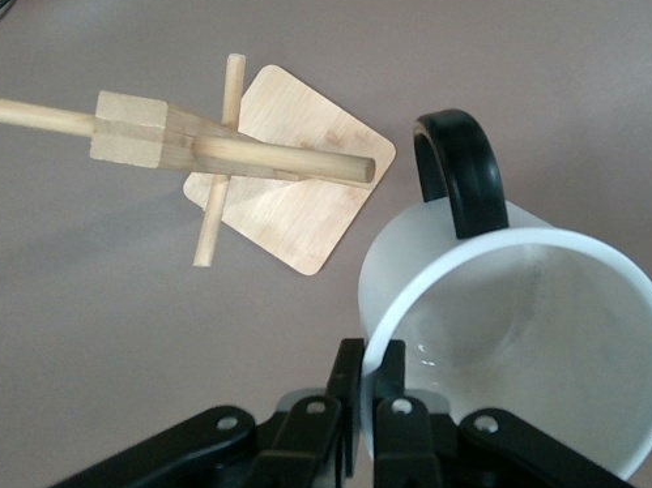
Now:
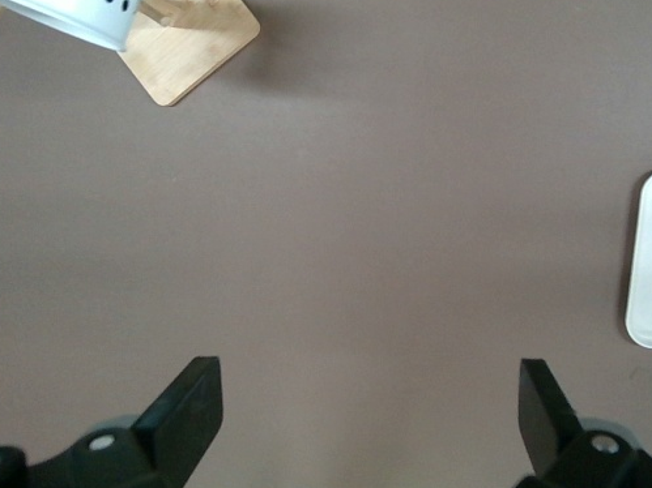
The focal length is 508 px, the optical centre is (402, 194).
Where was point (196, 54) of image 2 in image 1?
[334, 203]
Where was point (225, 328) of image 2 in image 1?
out of view
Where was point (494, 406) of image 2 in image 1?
out of view
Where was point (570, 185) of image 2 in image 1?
out of view
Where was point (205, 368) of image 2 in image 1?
on the gripper
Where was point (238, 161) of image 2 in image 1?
hidden
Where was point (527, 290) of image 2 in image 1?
out of view
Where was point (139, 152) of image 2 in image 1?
[297, 337]
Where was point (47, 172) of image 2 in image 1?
[192, 401]
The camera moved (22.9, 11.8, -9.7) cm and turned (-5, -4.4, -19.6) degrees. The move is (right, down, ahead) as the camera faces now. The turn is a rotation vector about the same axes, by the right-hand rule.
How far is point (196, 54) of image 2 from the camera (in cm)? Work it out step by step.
Match in image 1: (334, 203)
Lens distortion: small
Corrected for the turn = (334, 203) rotated by (5, 4.4, 19.6) degrees = (381, 143)
Parallax in x = 381 - 196 = 185 px
Pixels from centre = 381 - 402 = -21 px
Depth = (focal length · move right - pixels from centre · move ahead) / parallax = (508 · 22.9 - (-21) · (-9.7)) / 185 = (11633.2 - 203.7) / 185 = 11429.5 / 185 = 61.8 cm
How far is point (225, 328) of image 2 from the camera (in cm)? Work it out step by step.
Match in image 1: out of view, so can't triangulate
Depth by eye ≈ 65.5 cm
